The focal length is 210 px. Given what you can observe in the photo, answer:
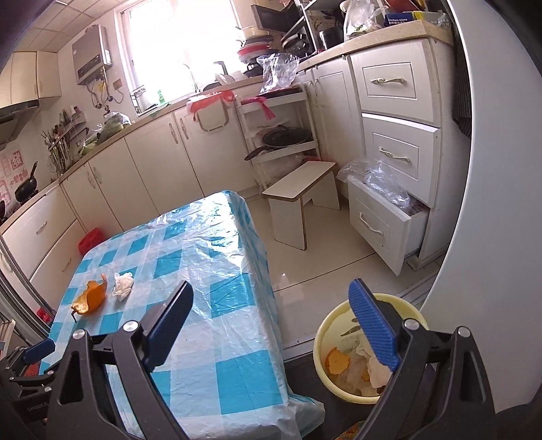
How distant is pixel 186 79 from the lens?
130.8 cm

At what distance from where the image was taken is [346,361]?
0.379 metres

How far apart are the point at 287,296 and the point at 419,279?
503 mm

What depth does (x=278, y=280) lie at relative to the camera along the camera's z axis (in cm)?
79.5

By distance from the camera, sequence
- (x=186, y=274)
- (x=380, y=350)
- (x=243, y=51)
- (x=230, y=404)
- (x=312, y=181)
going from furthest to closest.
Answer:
(x=243, y=51), (x=312, y=181), (x=186, y=274), (x=230, y=404), (x=380, y=350)

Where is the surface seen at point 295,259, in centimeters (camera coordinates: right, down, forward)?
(10.1, 13.5, 86.5)

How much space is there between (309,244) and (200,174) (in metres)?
0.830

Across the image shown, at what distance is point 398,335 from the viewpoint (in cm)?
6.2

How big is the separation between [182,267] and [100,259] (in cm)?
32.5

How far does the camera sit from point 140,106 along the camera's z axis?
137.6 centimetres

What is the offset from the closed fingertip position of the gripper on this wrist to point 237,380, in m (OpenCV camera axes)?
(-0.031, 0.101, 0.018)

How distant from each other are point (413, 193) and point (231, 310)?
567 millimetres

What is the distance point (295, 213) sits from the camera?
81.5 cm

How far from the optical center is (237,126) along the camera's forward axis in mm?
1147

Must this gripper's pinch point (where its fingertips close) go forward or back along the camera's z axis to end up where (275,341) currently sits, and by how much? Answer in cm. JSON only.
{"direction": "forward", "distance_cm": 7.0}

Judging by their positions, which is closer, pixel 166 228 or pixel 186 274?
pixel 186 274

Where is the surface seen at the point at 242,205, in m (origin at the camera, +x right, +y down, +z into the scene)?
(-0.088, -0.067, 0.641)

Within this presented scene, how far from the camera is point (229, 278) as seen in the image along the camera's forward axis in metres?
0.263

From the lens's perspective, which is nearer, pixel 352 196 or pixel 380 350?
pixel 380 350

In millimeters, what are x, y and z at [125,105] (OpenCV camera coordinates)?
(-1269, -1060, 1246)

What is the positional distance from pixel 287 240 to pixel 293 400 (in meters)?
0.814

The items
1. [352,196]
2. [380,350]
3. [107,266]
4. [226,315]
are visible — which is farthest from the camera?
[352,196]

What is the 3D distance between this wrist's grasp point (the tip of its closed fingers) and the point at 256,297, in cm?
11.7

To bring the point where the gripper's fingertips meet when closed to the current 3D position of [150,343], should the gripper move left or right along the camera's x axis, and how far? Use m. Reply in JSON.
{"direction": "left", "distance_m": 0.047}

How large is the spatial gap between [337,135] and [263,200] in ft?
2.192

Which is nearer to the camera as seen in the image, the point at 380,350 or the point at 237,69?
the point at 380,350

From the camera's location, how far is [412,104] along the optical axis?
1.177ft
